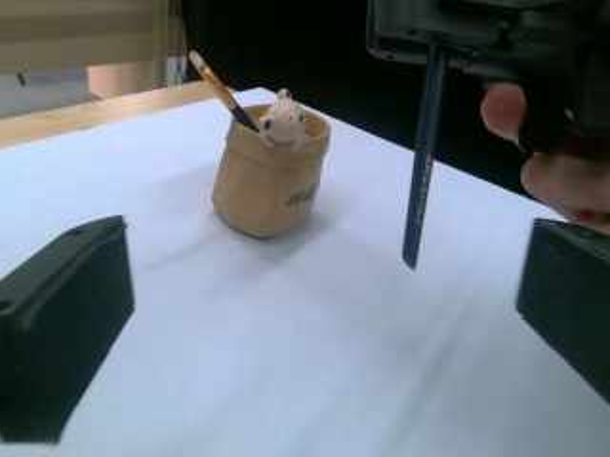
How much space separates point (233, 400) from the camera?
0.657 feet

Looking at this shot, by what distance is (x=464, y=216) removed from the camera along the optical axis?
396mm

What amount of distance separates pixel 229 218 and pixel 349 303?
106 millimetres

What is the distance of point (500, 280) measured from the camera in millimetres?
326

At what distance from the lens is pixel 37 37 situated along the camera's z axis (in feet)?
4.42

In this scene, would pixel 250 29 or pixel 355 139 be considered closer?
pixel 355 139

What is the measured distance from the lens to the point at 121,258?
8.9cm

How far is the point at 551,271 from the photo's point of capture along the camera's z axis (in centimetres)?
9.1

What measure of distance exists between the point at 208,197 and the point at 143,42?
165.1cm

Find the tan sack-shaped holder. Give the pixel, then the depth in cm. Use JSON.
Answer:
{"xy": [267, 172], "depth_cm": 27.8}

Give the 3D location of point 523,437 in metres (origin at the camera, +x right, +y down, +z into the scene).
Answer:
(0.113, 0.109, 0.220)

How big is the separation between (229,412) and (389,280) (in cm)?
15.1

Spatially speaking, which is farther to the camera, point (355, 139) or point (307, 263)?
point (355, 139)

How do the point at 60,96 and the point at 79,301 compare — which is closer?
the point at 79,301

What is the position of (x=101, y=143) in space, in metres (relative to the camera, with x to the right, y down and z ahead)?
(-0.189, -0.079, 0.373)

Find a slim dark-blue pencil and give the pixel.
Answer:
(416, 181)

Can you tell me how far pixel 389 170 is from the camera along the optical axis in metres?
0.45

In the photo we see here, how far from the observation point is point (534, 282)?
96mm

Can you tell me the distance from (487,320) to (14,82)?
8.346ft
